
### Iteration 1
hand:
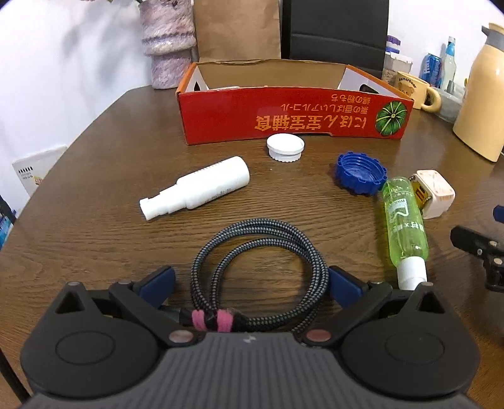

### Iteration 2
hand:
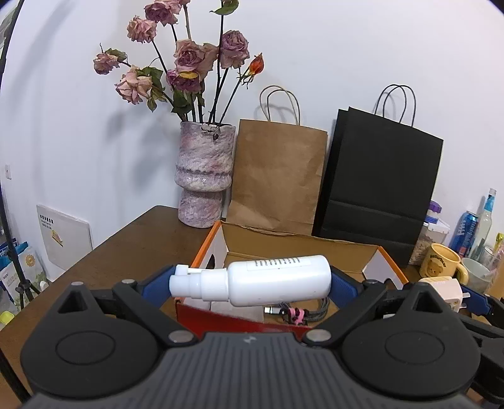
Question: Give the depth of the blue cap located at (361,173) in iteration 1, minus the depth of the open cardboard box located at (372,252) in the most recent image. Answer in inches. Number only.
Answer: -8.1

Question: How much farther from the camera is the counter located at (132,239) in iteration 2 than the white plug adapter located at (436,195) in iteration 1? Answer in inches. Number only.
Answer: 10.7

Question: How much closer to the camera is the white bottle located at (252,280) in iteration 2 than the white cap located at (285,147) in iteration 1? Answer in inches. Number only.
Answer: 4.6

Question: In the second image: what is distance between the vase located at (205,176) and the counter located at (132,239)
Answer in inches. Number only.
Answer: 7.9

